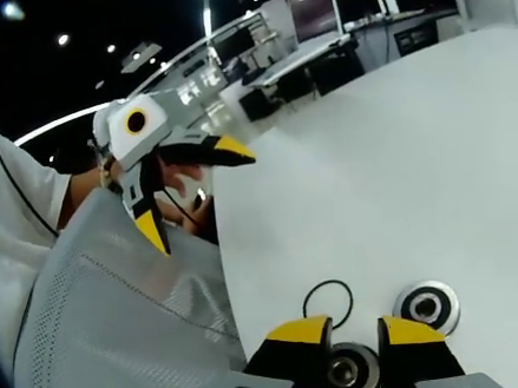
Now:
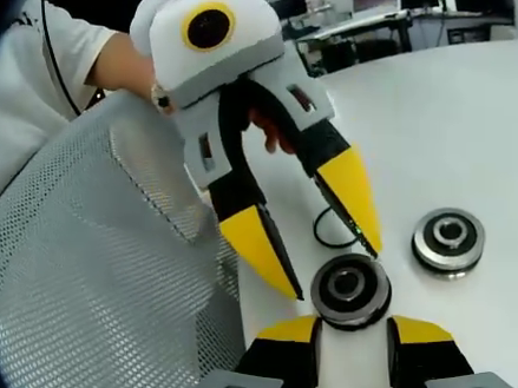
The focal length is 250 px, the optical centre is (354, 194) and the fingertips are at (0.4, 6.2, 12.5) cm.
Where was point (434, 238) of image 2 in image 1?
[411, 317]
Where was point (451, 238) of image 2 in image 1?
[426, 315]
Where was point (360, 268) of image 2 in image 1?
[350, 356]
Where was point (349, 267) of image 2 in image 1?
[342, 356]
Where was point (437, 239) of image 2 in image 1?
[414, 318]
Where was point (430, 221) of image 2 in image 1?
[406, 298]
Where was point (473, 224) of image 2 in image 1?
[447, 295]
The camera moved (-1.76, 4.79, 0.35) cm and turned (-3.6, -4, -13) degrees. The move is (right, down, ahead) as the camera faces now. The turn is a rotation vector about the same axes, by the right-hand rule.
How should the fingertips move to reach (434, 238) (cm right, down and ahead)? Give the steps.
In image 1: (411, 317)
Lens distortion: too large to triangulate
Depth by eye ≈ 13.2 cm
Right of the camera ≈ 4.4 cm
Down from the camera ≈ 2.5 cm
From the fingertips = (right, down, depth) - fingertips = (4.4, 2.5, 13.2) - (0.4, 6.2, 12.5) = (4.0, -3.7, 0.7) cm
Would closing now pinch that exact spot? no
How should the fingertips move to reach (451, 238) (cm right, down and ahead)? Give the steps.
In image 1: (426, 315)
Lens distortion: too large to triangulate
Depth by eye ≈ 13.1 cm
Right of the camera ≈ 5.4 cm
Down from the camera ≈ 2.5 cm
From the fingertips = (right, down, depth) - fingertips = (5.4, 2.5, 13.1) - (0.4, 6.2, 12.5) = (5.0, -3.7, 0.6) cm
Would closing now pinch that exact spot? no
